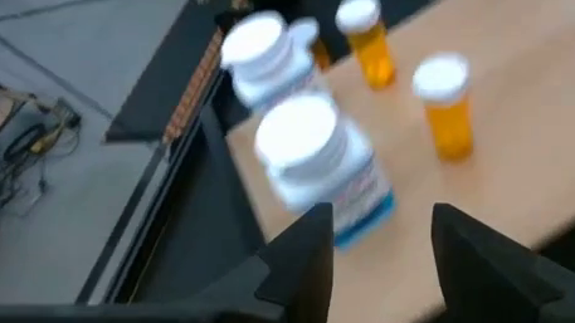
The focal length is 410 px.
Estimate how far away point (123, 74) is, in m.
2.396
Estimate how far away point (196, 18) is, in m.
2.494
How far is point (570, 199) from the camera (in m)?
0.205
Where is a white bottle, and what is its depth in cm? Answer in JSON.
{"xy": [312, 145], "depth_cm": 16.9}
